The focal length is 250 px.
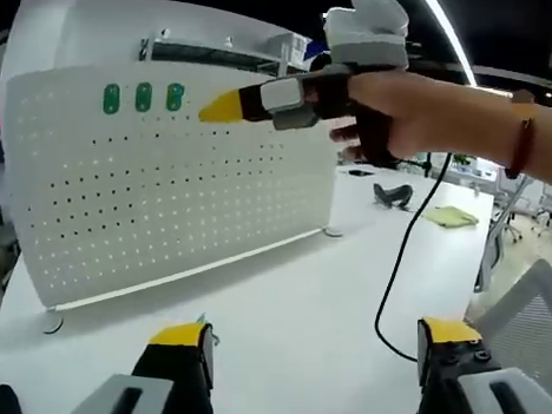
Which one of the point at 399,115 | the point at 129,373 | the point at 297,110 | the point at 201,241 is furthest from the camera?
the point at 201,241

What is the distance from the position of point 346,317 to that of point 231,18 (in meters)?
3.38

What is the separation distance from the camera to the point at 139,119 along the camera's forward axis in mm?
318

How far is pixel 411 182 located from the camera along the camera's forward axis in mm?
1487

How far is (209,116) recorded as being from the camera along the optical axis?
0.21 metres

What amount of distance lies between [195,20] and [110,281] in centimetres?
302.6

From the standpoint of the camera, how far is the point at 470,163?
115.23 inches

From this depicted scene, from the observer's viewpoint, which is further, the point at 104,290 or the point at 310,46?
the point at 310,46

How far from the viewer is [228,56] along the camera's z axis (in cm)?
226.6

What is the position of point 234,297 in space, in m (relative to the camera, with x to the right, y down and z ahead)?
(-0.073, 0.151, 0.396)

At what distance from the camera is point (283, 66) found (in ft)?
8.01

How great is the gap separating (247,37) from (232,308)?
10.937 feet

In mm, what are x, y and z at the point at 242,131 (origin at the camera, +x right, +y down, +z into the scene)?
(-64, -137, 441)

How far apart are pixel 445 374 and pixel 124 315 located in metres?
0.41

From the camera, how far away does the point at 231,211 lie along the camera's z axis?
47.6 centimetres

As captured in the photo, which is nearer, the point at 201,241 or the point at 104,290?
the point at 104,290

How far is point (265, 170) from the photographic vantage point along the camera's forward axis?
502 mm
